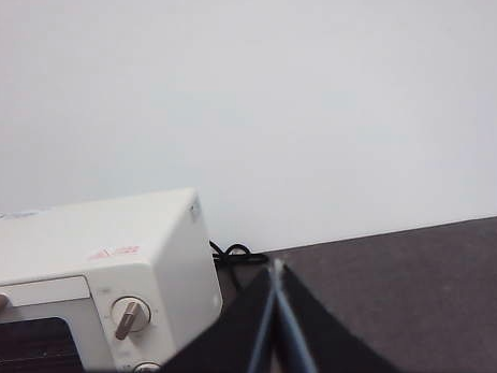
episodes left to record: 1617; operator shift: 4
How far am I from the oven seen at 68,272, measured at the fingertips (m)? Round it.
Answer:
0.37
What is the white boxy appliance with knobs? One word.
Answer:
Oven
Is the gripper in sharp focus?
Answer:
No, the dark gripper at the bottom edge looks blurry.
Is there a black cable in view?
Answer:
Yes, a black cable lies against the wall at the back.
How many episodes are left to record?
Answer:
There are 1617 episodes left to record.
